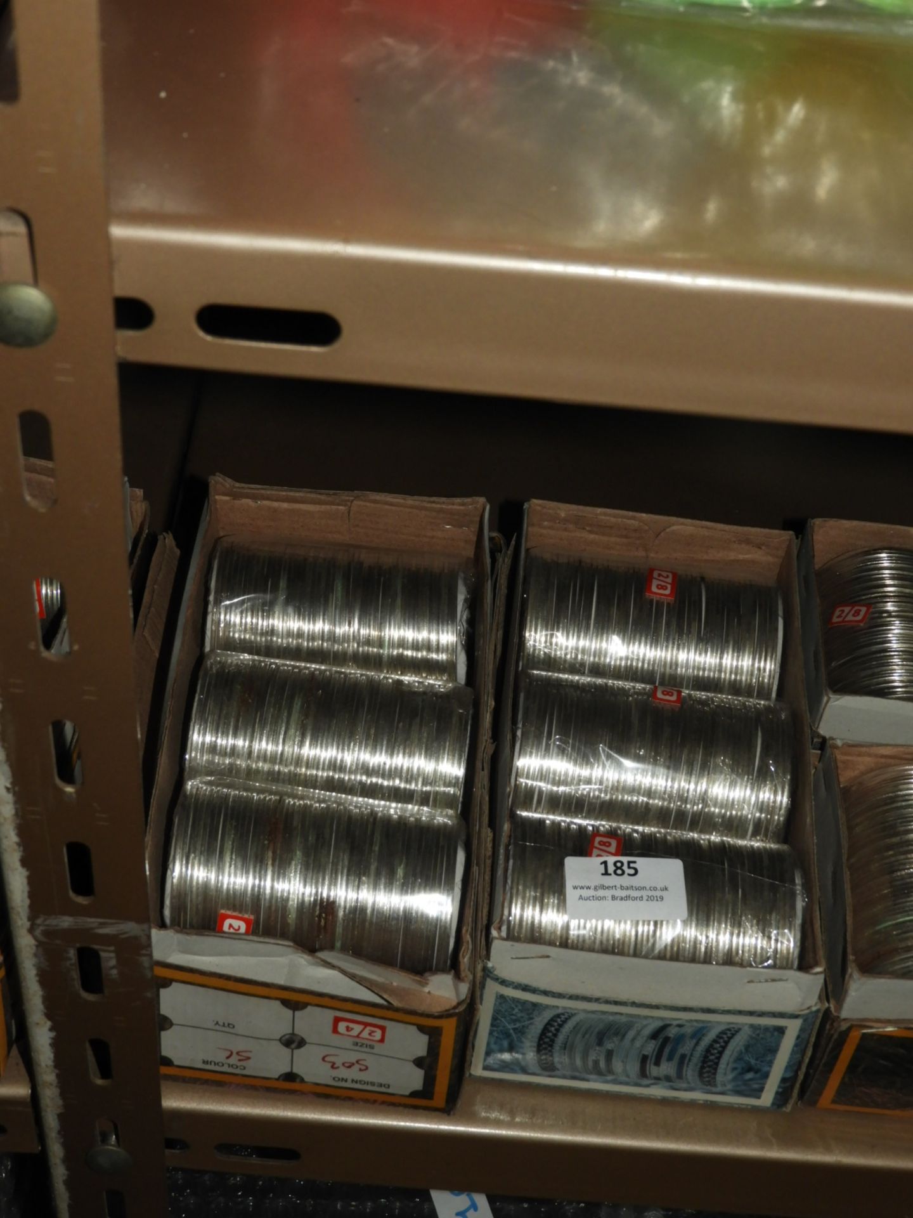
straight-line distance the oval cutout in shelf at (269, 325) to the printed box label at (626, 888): 358 mm
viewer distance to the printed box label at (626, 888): 1042 mm
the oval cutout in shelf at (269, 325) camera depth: 898 mm
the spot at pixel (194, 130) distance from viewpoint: 693 mm
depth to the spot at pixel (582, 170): 699 mm
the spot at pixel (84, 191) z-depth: 643 mm
